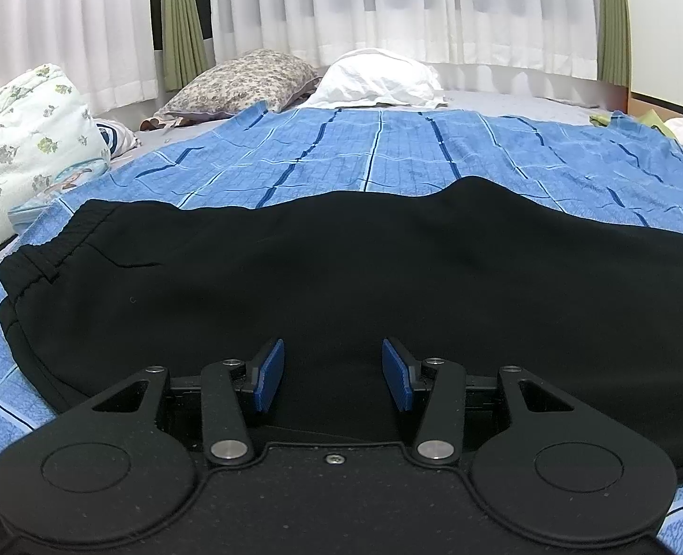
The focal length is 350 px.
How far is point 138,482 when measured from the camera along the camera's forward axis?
46 mm

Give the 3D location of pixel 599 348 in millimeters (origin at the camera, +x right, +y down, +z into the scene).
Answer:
(138, 39, 150)

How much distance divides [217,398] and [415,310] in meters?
0.123

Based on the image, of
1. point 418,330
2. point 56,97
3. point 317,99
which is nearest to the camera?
point 418,330

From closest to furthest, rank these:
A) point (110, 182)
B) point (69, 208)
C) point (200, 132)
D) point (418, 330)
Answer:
point (418, 330)
point (69, 208)
point (110, 182)
point (200, 132)

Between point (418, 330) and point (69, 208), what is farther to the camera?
point (69, 208)

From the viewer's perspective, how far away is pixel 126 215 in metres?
0.244

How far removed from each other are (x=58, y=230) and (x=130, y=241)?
0.180 meters

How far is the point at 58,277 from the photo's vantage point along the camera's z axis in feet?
0.614

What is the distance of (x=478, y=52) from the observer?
52.44 inches

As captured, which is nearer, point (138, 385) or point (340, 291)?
point (138, 385)

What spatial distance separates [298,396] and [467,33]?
1.750m

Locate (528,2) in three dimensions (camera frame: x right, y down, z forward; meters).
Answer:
(0.901, -1.285, 1.109)

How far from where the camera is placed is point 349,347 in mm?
164

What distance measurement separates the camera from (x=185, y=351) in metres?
0.161

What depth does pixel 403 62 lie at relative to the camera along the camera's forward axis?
1.033m

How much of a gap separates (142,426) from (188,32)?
1927mm

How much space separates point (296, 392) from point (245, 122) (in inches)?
30.62

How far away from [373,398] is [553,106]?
1.497m

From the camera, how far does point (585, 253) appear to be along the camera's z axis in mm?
219

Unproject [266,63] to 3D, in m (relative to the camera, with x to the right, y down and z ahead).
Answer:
(-0.281, -0.802, 1.136)

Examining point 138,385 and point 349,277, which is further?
point 349,277

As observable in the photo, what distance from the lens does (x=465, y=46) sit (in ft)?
4.343
